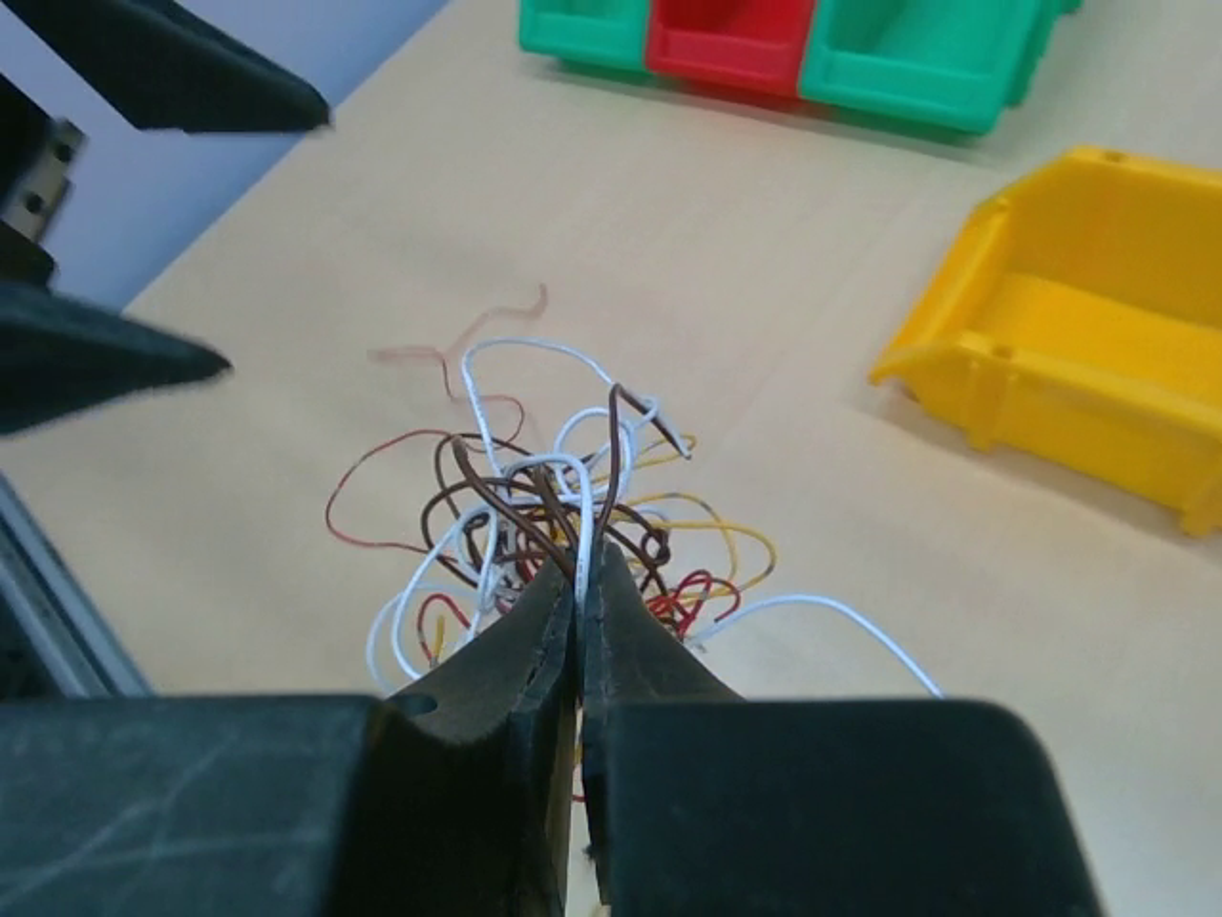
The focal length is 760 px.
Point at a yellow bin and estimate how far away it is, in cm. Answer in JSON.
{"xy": [1062, 339], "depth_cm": 36.6}
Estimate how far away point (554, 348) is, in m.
0.46
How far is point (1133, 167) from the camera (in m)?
0.32
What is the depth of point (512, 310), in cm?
48.6
